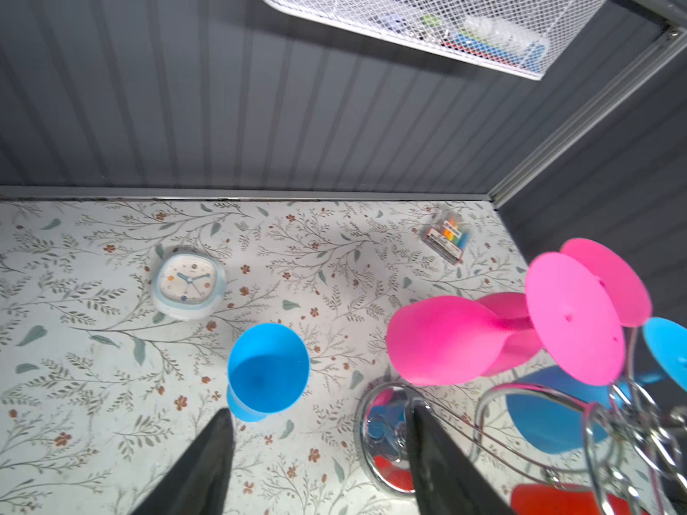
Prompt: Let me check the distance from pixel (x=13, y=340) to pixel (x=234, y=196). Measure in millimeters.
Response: 376

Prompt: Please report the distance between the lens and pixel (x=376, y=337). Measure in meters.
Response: 0.535

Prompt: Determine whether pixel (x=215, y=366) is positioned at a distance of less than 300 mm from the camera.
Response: No

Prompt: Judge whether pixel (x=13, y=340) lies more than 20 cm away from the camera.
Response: Yes

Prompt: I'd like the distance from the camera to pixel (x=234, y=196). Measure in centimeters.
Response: 56.8

